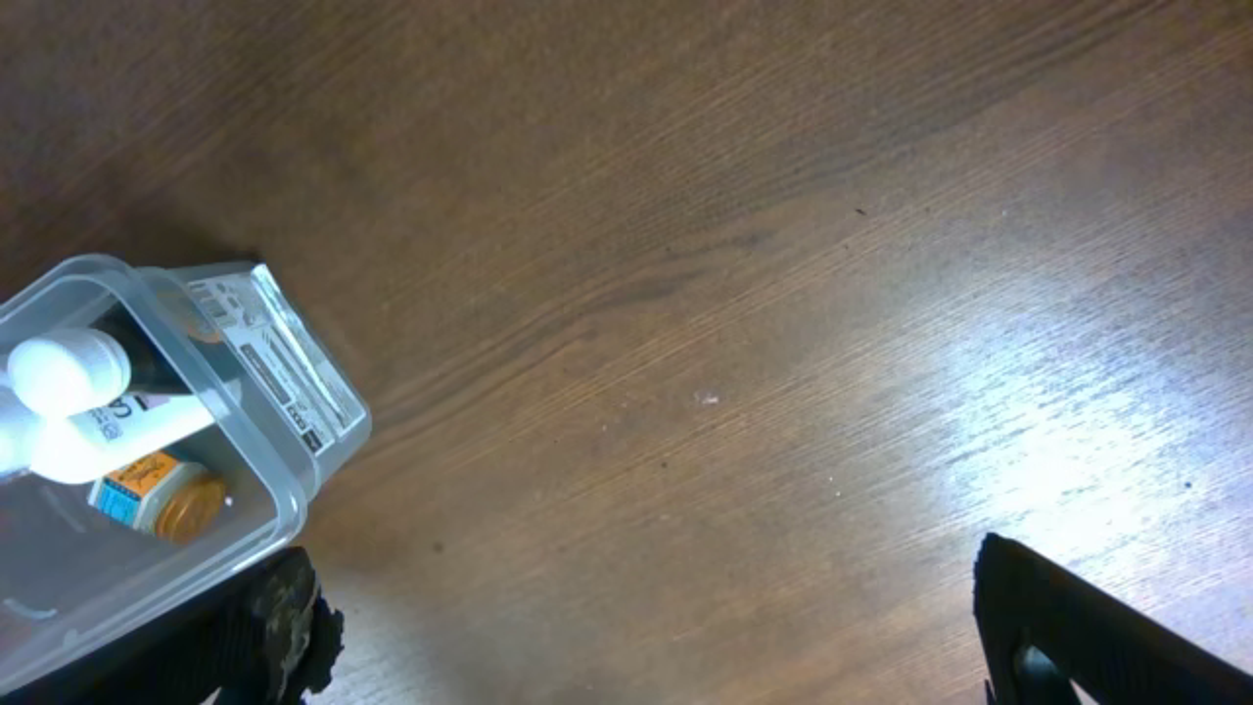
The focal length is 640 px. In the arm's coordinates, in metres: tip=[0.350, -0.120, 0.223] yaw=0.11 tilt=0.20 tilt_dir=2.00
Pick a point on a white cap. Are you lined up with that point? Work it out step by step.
White cap: pixel (71, 363)
Where the gripper would land: (652, 309)
Gap right in the picture ≈ -0.202 m
Gap up in the picture ≈ -0.002 m
Picture right, in the arm's axes = (cos(yaw), sin(yaw)) = (cos(0.11), sin(0.11)) = (0.994, 0.110)
Picture up, in the arm's axes = (-sin(yaw), cos(yaw)) = (-0.110, 0.994)
Move = gap right × picture right + gap up × picture up = -0.202 × (0.994, 0.110) + (-0.002) × (-0.110, 0.994) = (-0.201, -0.024) m
Goal = tip + move = (0.350, -0.120) + (-0.201, -0.024) = (0.149, -0.144) m
Length of the move = √((-0.201)² + (-0.024)²) = 0.202 m
Lined up (within 0.02 m)? 0.202 ≥ 0.02, so no
